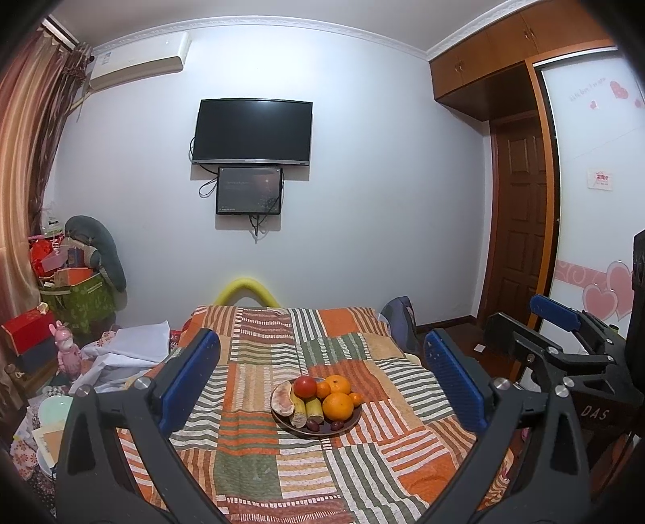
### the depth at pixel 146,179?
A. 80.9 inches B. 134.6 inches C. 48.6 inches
C

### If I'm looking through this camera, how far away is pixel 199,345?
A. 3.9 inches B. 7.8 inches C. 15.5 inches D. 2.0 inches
A

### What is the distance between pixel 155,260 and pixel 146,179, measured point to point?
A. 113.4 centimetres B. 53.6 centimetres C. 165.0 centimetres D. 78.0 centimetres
B

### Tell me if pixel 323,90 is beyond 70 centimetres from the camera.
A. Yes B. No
A

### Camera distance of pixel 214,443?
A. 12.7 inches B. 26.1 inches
A

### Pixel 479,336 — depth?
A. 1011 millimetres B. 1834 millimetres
B

